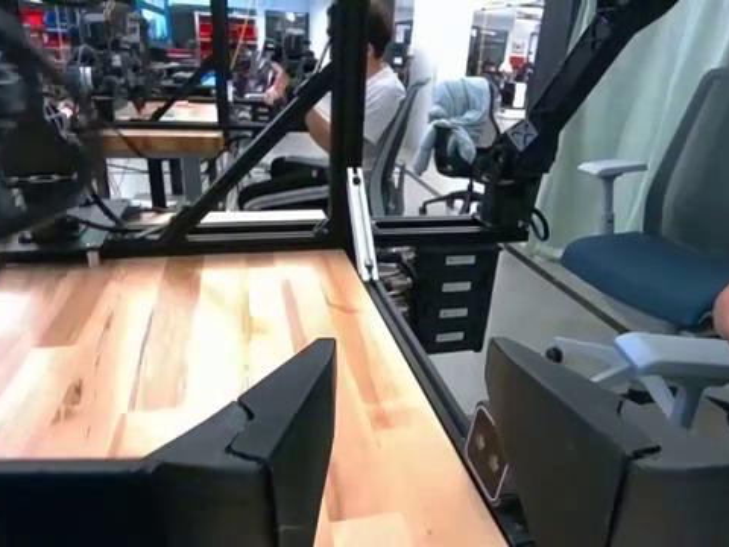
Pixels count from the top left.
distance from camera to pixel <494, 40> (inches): 172
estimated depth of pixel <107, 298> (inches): 20
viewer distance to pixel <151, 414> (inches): 14
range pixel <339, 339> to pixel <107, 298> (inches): 10
